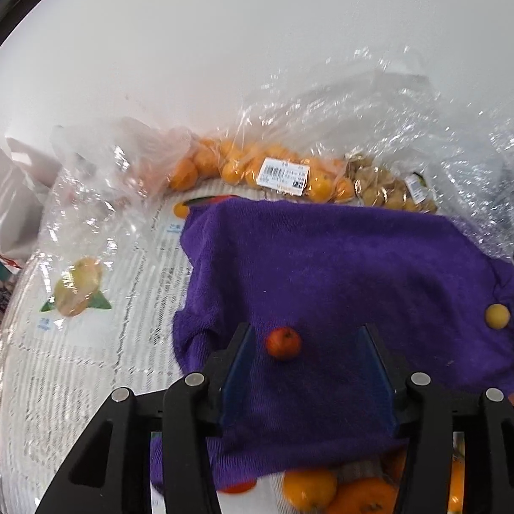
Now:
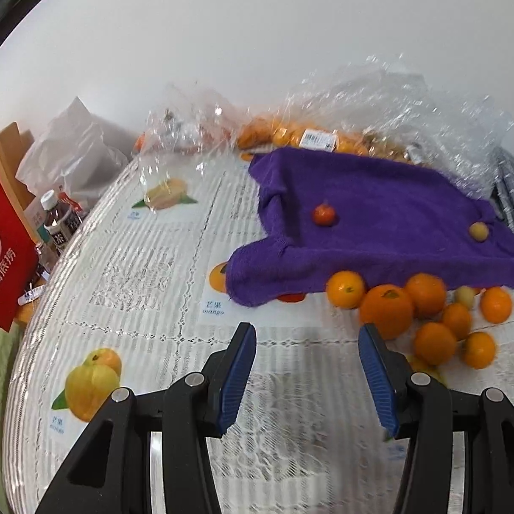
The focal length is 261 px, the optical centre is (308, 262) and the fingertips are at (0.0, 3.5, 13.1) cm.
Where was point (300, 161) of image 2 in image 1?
[252, 223]
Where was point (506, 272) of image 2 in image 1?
out of view
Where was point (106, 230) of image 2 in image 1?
[20, 346]
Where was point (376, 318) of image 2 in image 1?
out of view
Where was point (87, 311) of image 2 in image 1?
[26, 465]
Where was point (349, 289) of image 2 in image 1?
[312, 501]
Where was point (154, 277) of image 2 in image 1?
[73, 436]
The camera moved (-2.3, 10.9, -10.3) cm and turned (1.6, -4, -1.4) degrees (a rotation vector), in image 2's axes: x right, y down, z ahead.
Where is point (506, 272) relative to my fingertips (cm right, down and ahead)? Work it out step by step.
Same point in image 1: out of view, so can't triangulate
Estimated depth ≈ 24.4 cm
Right of the camera ≈ 23.5 cm
Down from the camera ≈ 1.1 cm
Offset = (right, down, depth) − fingertips = (23.5, 1.1, 24.4) − (0.0, 3.5, 13.1) = (23.5, -2.4, 11.3) cm
Would closing now pinch that exact spot? no
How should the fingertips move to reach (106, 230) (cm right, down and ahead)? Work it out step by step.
Same point in image 1: (20, 346)
Lens distortion: too large to triangulate
Estimated depth ≈ 23.2 cm
Right of the camera ≈ -23.1 cm
Down from the camera ≈ -3.6 cm
Offset = (right, down, depth) − fingertips = (-23.1, -3.6, 23.2) − (0.0, 3.5, 13.1) = (-23.1, -7.1, 10.1) cm
Would closing now pinch that exact spot? no
